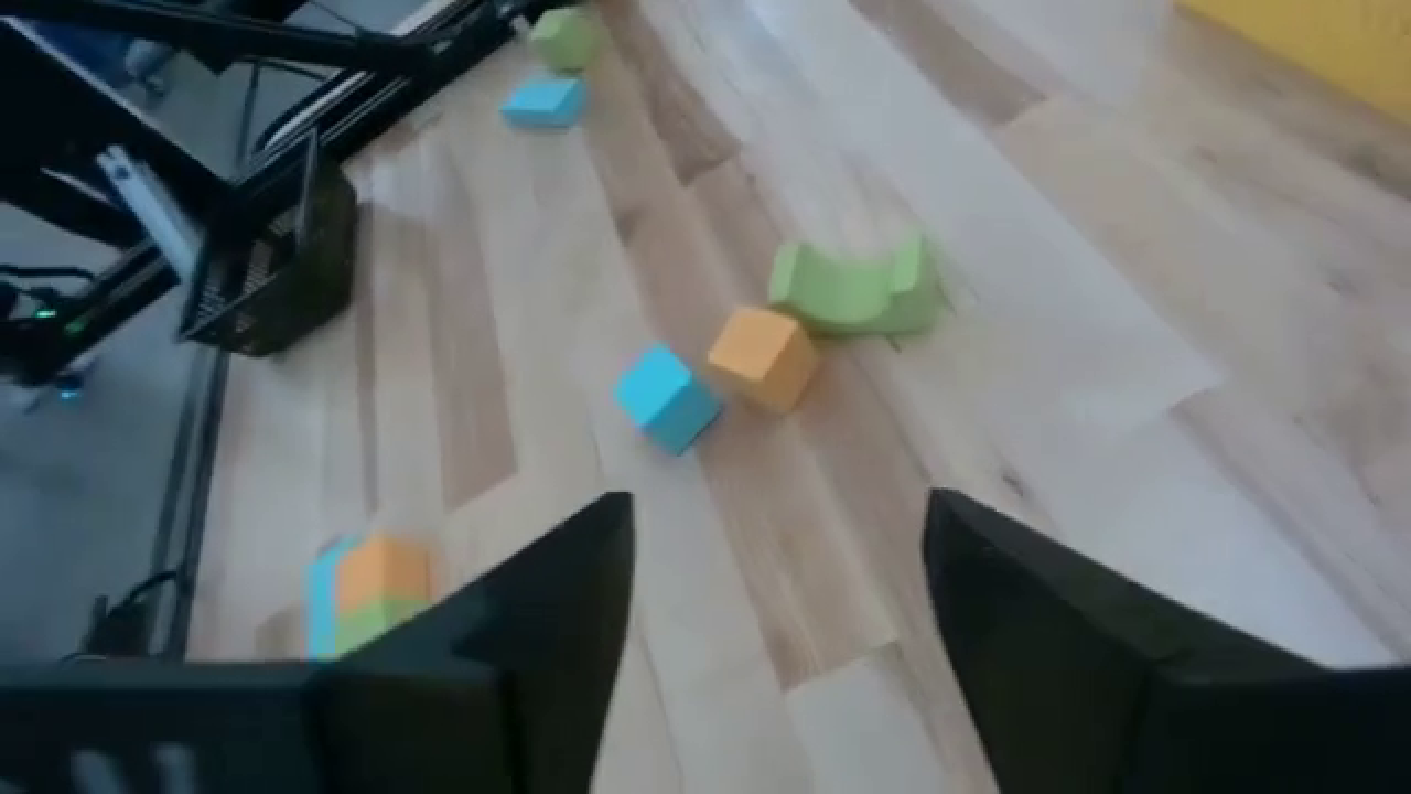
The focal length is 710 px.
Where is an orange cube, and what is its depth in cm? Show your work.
Pixel: (759, 356)
Edges: (720, 333), (808, 383)
Size in pixels = sqrt((808 - 720)**2 + (383 - 333)**2) = 101 px
Real size ~ 4.1 cm
Depth = focal length * real size / size in pixels = 710 * 4.1 / 101 = 28.8 cm
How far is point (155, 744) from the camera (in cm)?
3.6
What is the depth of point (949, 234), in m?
0.300
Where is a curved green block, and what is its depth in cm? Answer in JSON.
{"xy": [856, 281], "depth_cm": 29.2}
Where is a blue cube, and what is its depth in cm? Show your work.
Pixel: (664, 398)
Edges: (631, 365), (700, 433)
Size in pixels = sqrt((700 - 631)**2 + (433 - 365)**2) = 97 px
Real size ~ 4.1 cm
Depth = focal length * real size / size in pixels = 710 * 4.1 / 97 = 30.0 cm
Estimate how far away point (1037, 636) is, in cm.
7.4
